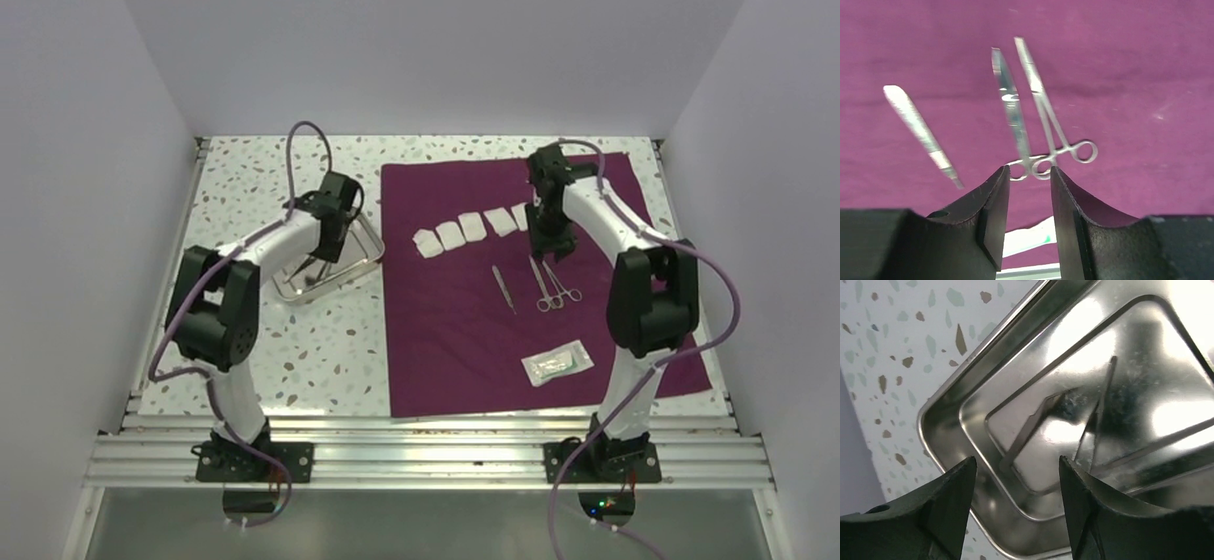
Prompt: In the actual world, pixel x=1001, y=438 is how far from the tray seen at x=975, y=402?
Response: approx 4.2 centimetres

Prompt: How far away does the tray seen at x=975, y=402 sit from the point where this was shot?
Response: About 21.9 centimetres from the camera.

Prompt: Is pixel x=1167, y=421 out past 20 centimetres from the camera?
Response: no

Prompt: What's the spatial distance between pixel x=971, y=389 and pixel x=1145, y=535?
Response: My estimate is 18.8 centimetres.

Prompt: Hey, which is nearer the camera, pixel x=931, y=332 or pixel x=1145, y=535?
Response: Pixel x=1145, y=535.

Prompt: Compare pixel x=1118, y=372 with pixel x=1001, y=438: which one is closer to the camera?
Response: Going with pixel x=1118, y=372.

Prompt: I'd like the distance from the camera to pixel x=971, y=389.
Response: It's about 20.9 centimetres away.

